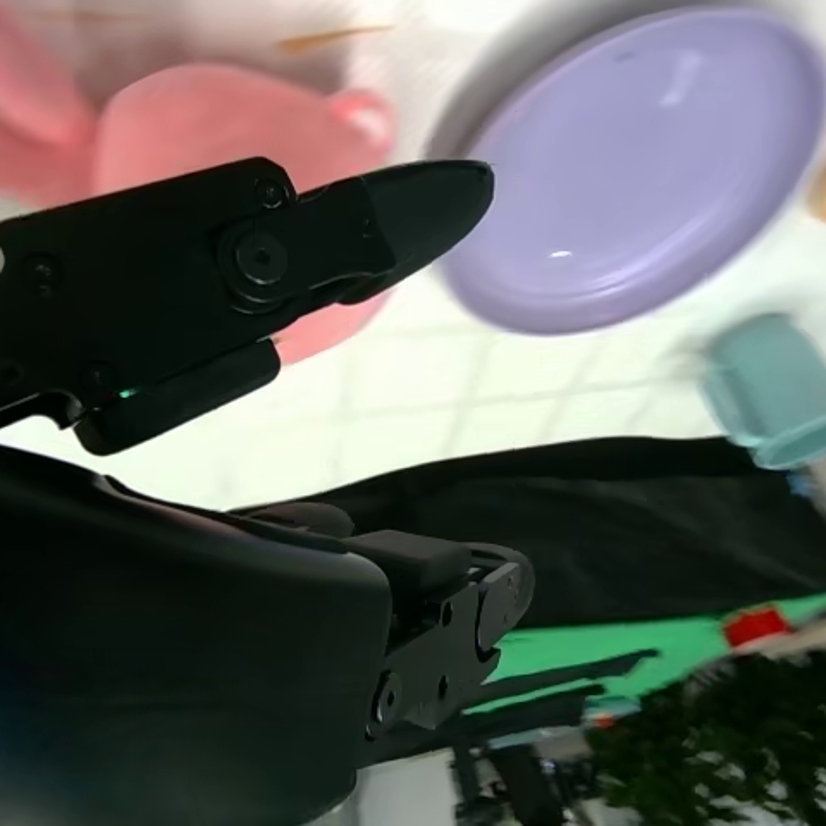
[request] Measure the width of the mug near (773, 394) from the image. Roughly is fine. Tell me briefly.
[reply] Around 3 inches across.
[request] Of the mug near (773, 394) and the plate near (658, 145), which is a longer way from the camera? Tell me briefly.
[reply] The mug.
